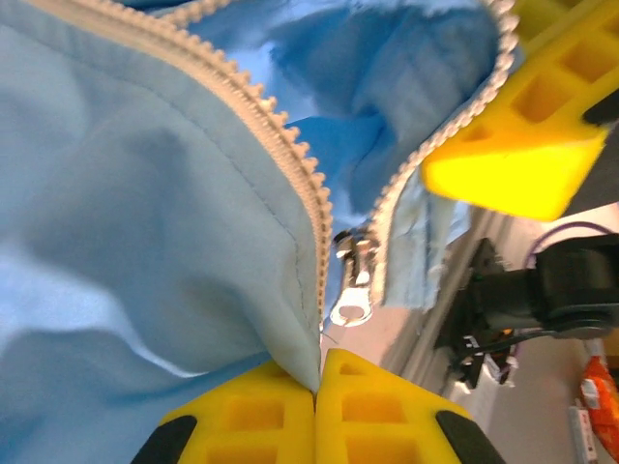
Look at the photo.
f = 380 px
Q: distance point (269, 180) and the slider near (358, 261)
Reply in plain English.
A: Close to 1.5 inches.
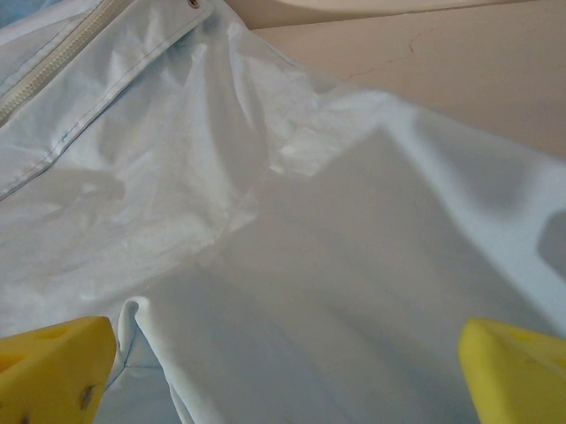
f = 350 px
Q: distance point (332, 70) and the zipper near (49, 66)
Reply in plain English.
A: Close to 9.1 inches.
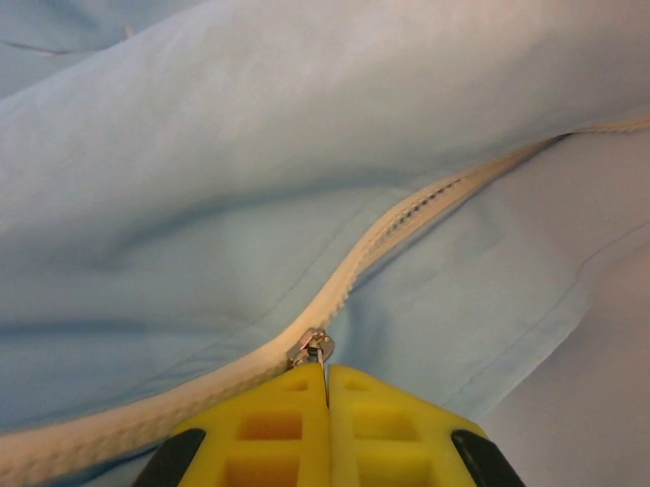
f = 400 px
Q: distance the small metal zipper slider near (310, 348) and point (408, 454)
Reply in plain English.
A: Close to 2.1 inches.
